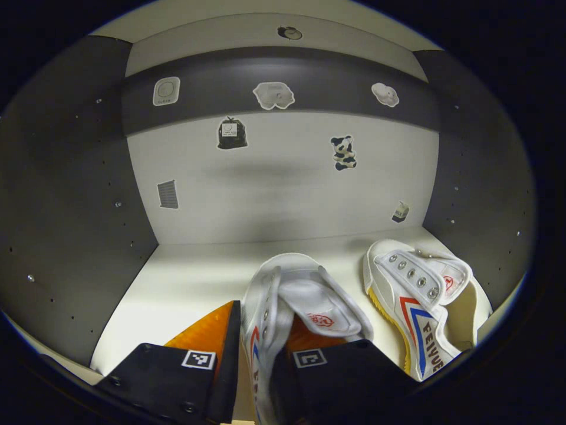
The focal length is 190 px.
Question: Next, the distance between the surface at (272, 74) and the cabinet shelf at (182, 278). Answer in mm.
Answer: 327

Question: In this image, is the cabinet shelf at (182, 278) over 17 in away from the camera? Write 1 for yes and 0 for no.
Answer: 0

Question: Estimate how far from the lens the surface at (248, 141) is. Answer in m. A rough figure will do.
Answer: 0.23

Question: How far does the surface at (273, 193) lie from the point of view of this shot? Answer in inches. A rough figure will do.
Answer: 11

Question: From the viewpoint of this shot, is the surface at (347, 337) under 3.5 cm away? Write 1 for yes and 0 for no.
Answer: 0

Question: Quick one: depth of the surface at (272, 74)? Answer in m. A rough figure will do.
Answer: 0.18

